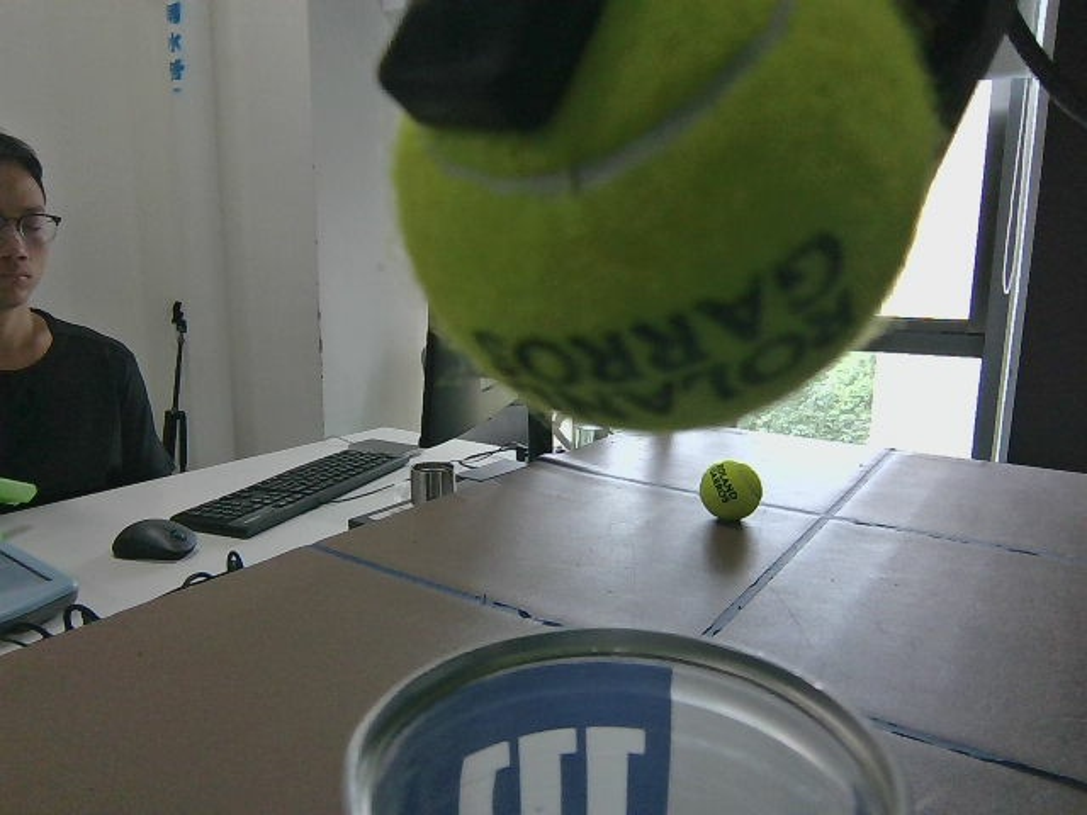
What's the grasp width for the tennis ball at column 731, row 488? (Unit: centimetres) 6.6 centimetres
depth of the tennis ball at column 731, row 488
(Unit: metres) 0.861 metres
